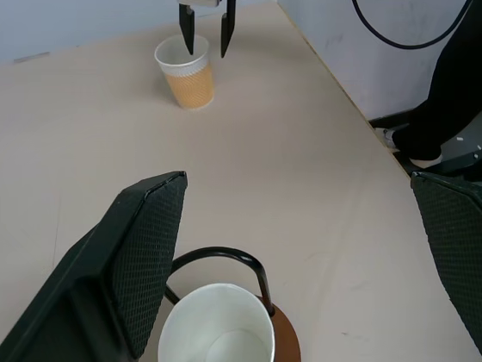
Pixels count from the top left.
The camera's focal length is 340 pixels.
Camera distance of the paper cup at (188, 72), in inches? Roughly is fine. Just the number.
16
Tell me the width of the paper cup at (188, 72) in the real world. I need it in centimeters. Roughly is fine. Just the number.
6
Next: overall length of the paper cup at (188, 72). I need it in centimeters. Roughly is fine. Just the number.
10
